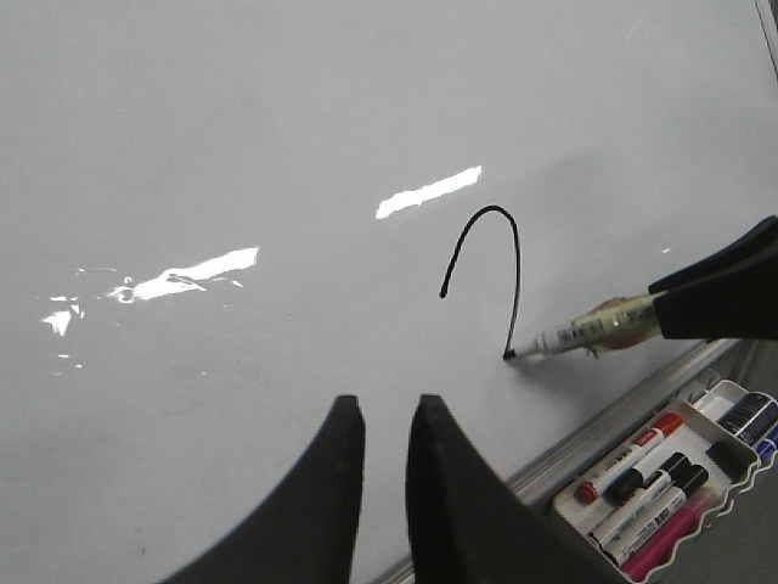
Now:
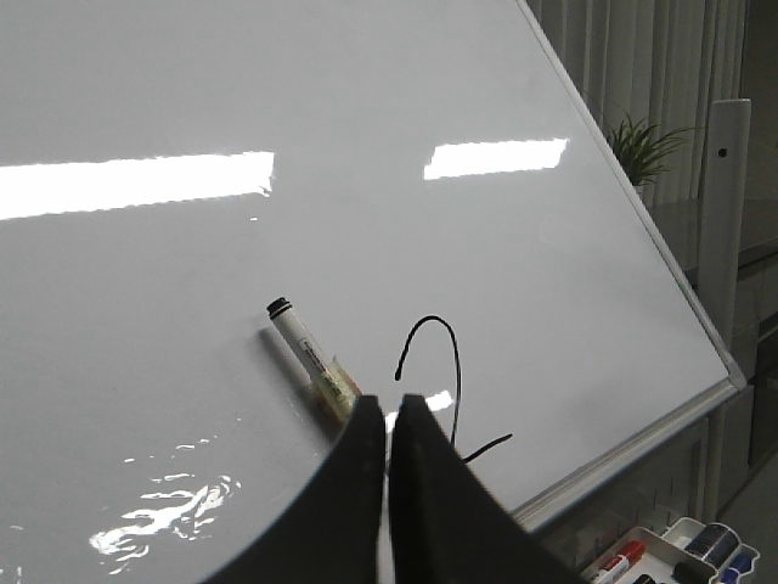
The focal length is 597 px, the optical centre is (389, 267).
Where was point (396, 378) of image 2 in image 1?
[442, 296]
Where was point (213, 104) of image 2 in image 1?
out of view
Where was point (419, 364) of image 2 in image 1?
[471, 273]
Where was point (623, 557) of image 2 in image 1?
[658, 431]
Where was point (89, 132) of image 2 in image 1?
out of view
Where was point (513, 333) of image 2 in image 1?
[591, 220]
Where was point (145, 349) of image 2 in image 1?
[102, 284]
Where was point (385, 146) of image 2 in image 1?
out of view
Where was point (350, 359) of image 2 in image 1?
[383, 274]
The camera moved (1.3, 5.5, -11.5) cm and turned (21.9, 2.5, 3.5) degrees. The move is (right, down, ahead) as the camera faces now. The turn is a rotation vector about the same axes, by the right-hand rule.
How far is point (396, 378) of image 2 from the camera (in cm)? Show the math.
Same point in image 1: (442, 296)
Lens distortion: small
With the camera's turn undone = (442, 296) rotated by (-21.9, -2.5, -3.5) degrees = (429, 538)
Disparity in y = 538 - 378 = 160 px
Pixels from centre = 538 - 267 = 271 px
Depth = (focal length · move down - pixels from centre · move ahead) / disparity = (597 · 5.5 - 271 · (-11.5)) / 160 = (3283.5 - (-3116.5)) / 160 = 6400 / 160 = 40.0 cm
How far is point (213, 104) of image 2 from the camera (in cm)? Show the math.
Same point in image 1: out of view, so can't triangulate
Depth by eye ≈ 41.9 cm
